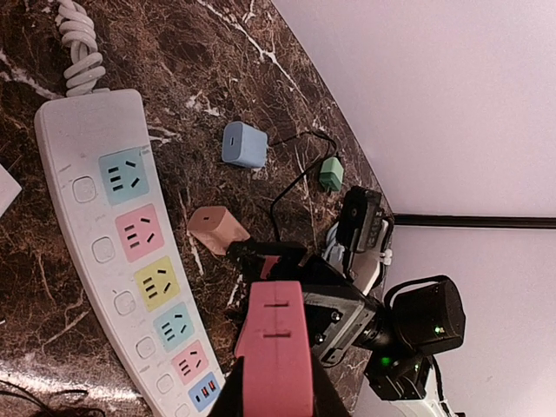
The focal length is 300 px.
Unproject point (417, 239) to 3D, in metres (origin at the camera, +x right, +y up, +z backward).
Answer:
(0.516, -0.105, -0.958)

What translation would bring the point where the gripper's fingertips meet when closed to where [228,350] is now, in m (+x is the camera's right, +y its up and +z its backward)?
(-0.050, -0.108, -0.223)

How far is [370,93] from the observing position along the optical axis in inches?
20.85

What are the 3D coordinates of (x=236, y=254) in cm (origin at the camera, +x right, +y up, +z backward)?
(-3.0, -4.0, -26.4)

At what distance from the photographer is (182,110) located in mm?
261

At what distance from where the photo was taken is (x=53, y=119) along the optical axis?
0.470 feet

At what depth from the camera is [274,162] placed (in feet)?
1.25

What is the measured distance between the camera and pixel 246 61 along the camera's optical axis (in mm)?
332

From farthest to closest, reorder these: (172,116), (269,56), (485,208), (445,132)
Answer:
(485,208) → (445,132) → (269,56) → (172,116)

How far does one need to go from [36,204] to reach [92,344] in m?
0.12

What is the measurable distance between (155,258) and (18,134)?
13.6 cm

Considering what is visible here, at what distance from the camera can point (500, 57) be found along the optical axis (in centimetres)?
34.4

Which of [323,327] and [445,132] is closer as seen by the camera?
[323,327]

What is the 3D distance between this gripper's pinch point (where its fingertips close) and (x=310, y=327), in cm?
12.4

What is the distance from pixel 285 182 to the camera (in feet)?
1.32

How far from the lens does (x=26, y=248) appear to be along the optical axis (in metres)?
0.15

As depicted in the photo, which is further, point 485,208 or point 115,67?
point 485,208

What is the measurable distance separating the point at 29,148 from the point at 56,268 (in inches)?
3.36

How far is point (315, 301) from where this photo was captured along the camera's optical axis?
7.74 inches

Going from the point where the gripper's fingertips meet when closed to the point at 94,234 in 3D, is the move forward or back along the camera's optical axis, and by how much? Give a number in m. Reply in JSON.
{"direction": "forward", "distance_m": 0.078}

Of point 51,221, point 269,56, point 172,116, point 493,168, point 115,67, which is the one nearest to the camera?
point 51,221

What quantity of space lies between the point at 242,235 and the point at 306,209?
0.19 metres

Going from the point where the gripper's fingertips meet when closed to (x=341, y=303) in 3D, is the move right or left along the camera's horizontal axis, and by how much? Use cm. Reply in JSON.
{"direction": "right", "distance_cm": 4.8}

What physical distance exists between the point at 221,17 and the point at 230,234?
0.25 m

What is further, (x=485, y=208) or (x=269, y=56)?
(x=485, y=208)

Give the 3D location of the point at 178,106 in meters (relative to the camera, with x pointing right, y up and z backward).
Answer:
(-0.085, 0.095, -0.257)

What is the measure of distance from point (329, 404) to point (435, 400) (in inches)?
14.59
